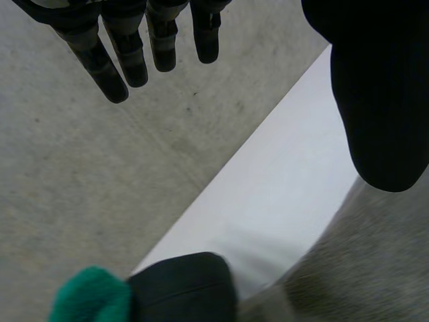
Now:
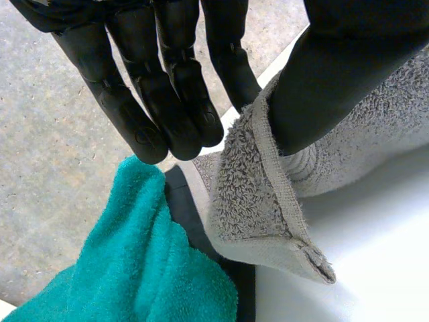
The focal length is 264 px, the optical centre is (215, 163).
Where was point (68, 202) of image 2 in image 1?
[21, 296]
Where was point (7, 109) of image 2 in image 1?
out of view
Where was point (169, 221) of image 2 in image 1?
out of view
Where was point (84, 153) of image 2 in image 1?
[48, 231]
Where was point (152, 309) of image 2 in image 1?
out of view
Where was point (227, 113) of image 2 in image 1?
[219, 173]
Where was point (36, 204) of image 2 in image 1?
out of view
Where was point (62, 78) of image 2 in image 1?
[25, 144]
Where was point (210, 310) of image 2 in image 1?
out of view
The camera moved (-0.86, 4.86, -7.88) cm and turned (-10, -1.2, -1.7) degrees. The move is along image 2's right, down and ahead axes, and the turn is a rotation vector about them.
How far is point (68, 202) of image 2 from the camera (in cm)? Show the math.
Match in image 1: (21, 296)
Lens distortion: small
Without the rotation = (21, 296) rotated by (10, 1.2, 1.7) degrees = (39, 236)
Disparity in y = 236 - 202 = 34 px
Pixels from centre = 236 - 163 = 73 px
Depth = (focal length * move down - pixels from centre * move ahead) / disparity = (264 * 4.86 - 73 * (-7.88)) / 34 = (1283.04 - (-575.24)) / 34 = 1858.28 / 34 = 54.7 cm
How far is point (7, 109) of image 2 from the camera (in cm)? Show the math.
Match in image 1: out of view, so can't triangulate
Depth by eye ≈ 47.8 cm
